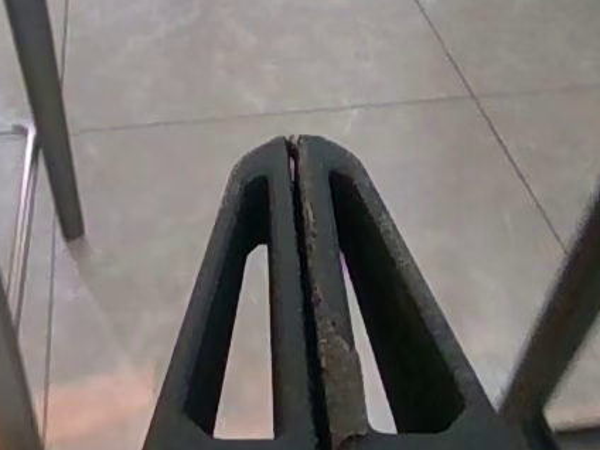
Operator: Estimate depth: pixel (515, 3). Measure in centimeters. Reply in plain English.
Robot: The distance between the lens and pixel (515, 3) is 157.0 centimeters.
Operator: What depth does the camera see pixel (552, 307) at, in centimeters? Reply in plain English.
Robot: The range from the camera to pixel (552, 307) is 61.6 centimeters.
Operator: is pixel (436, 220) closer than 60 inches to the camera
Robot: Yep
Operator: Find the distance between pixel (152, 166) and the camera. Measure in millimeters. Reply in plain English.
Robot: Pixel (152, 166) lies at roughly 1211 millimeters from the camera.
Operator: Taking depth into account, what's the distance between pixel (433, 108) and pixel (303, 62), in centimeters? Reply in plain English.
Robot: Pixel (433, 108) and pixel (303, 62) sit about 22.5 centimeters from each other.
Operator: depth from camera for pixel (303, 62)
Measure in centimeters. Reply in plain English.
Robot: Pixel (303, 62) is at a depth of 142.0 centimeters.
